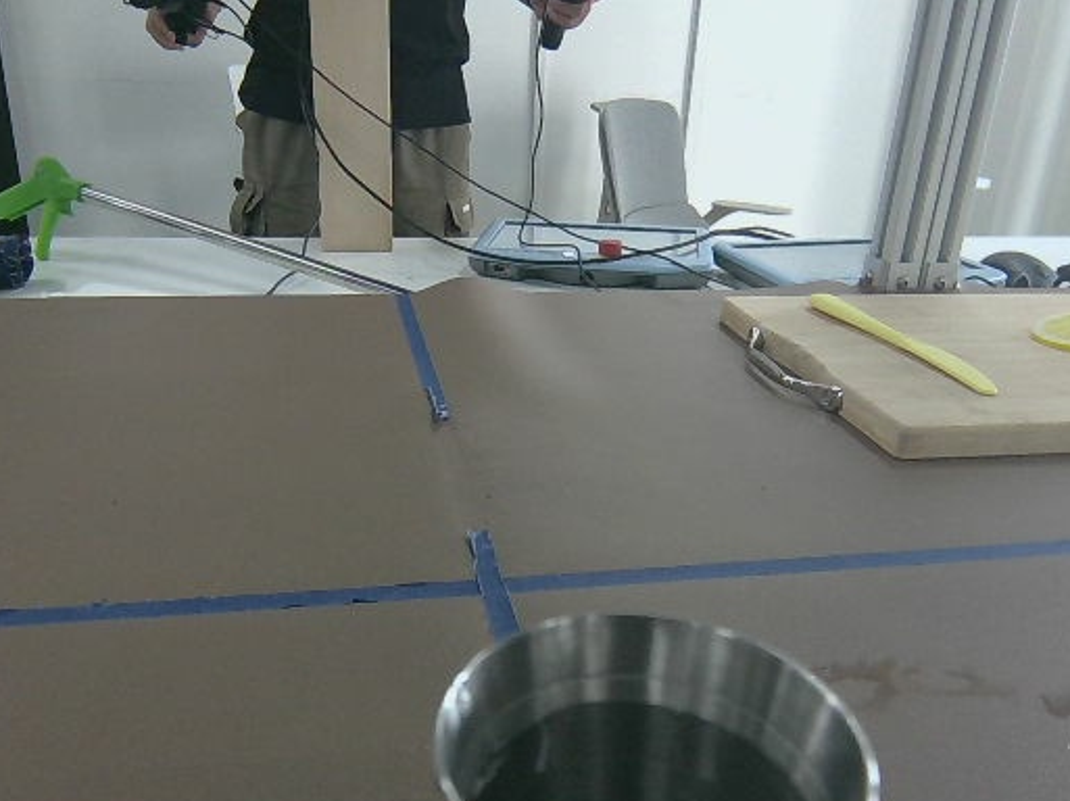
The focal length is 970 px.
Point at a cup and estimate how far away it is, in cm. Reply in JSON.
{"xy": [658, 787], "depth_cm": 13.0}
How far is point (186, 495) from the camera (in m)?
0.410
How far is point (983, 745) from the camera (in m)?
0.285
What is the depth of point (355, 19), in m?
1.167
